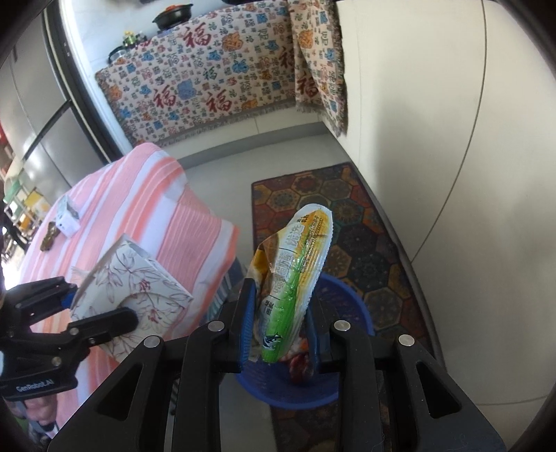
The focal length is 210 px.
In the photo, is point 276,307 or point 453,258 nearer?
point 276,307

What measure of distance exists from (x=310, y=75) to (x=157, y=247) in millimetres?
909

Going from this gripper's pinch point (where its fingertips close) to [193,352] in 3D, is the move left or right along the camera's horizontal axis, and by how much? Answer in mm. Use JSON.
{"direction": "left", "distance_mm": 30}

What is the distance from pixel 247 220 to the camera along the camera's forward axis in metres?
0.825

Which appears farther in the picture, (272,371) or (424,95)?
(272,371)

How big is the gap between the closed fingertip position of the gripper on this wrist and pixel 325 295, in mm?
318

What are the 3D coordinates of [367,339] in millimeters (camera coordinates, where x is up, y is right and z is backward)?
(-43, 35, -69)

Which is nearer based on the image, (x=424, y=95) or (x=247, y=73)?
(x=424, y=95)

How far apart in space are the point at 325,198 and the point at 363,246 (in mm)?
257

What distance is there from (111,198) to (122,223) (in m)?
0.111

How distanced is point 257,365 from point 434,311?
42.7 centimetres

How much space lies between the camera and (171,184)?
0.320m

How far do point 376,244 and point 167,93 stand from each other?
1.084 m

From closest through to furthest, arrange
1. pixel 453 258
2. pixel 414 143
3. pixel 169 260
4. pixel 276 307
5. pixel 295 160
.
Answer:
pixel 276 307 → pixel 169 260 → pixel 453 258 → pixel 414 143 → pixel 295 160

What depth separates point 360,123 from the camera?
0.598 meters

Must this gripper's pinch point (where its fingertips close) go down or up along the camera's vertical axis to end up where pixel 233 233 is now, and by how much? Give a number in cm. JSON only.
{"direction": "up", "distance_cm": 2.9}

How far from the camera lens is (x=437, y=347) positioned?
14.93 inches

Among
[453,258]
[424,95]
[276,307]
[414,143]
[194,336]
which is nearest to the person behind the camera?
[194,336]

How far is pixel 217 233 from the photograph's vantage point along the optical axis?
0.325 meters

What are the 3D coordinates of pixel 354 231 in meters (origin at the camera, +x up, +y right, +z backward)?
(-0.008, 0.272, -0.702)

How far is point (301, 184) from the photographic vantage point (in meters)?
0.893

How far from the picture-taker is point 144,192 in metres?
0.278

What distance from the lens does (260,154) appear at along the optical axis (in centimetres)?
108.8

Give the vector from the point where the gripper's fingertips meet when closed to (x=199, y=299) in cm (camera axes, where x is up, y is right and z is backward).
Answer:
(-6.4, -10.9, -15.2)

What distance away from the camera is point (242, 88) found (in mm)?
815

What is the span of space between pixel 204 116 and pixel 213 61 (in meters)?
0.291

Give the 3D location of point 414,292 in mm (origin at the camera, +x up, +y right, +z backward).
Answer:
(-191, 416, -527)
